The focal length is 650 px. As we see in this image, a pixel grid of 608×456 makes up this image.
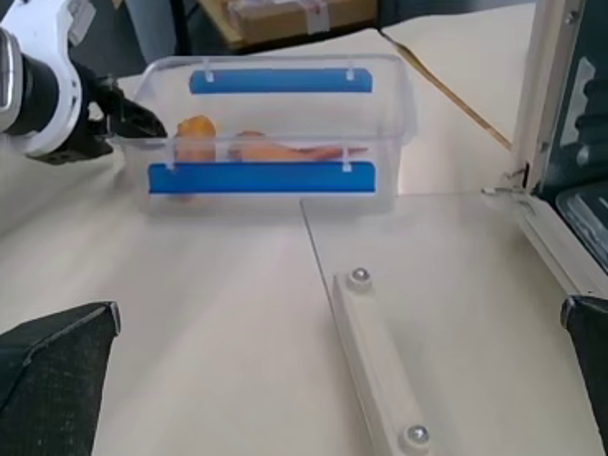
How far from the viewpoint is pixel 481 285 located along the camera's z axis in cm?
39.2

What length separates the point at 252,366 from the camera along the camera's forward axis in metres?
0.357

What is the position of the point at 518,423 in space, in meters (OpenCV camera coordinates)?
(0.105, 0.096, 0.312)

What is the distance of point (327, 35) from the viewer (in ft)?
3.630

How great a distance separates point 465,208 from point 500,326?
0.115m

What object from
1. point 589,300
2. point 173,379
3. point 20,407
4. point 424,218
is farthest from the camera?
point 424,218

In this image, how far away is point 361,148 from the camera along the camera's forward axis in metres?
0.419

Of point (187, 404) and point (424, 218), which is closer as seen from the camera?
point (187, 404)

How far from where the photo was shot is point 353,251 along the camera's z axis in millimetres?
429

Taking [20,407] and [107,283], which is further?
[107,283]

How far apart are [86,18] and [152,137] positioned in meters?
0.087

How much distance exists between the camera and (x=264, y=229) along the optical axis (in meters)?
0.454

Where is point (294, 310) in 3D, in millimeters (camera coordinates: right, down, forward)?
(-6, 50, 390)

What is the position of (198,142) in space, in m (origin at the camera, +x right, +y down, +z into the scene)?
(-0.067, -0.054, 0.421)

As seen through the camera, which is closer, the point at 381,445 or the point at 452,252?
the point at 381,445

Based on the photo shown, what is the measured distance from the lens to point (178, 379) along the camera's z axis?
354mm

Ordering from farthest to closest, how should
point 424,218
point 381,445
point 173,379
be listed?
point 424,218
point 173,379
point 381,445

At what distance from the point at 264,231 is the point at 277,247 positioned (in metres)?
0.022

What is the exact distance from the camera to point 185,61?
1.707 ft

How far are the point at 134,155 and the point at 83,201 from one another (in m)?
0.094

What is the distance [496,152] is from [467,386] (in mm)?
237

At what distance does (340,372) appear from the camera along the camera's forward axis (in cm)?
34.9

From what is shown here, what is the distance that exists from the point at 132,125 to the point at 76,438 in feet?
1.249
